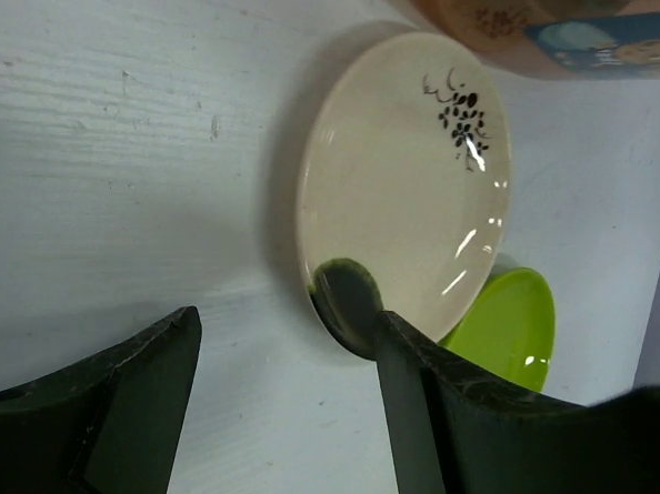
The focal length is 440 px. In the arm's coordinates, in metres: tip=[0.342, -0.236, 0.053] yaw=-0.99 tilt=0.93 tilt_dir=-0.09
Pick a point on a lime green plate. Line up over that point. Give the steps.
Lime green plate: pixel (505, 333)
Going straight down, the gripper lands at: (235, 299)
Error right in the picture ≈ 0.213 m
Error up in the picture ≈ -0.061 m
Picture right, in the arm's axes = (cos(yaw), sin(yaw)) = (cos(-0.99), sin(-0.99)) = (0.549, -0.836)
Picture up, in the arm's axes = (-sin(yaw), cos(yaw)) = (0.836, 0.549)
Move = error right × picture right + error up × picture up = 0.213 × (0.549, -0.836) + (-0.061) × (0.836, 0.549) = (0.066, -0.212) m
New position = tip + move = (0.342, -0.236) + (0.066, -0.212) = (0.408, -0.448) m
Length of the move = √(0.066² + (-0.212)²) = 0.222 m
Lined up before the move (within 0.02 m)? 0.222 ≥ 0.02, so no
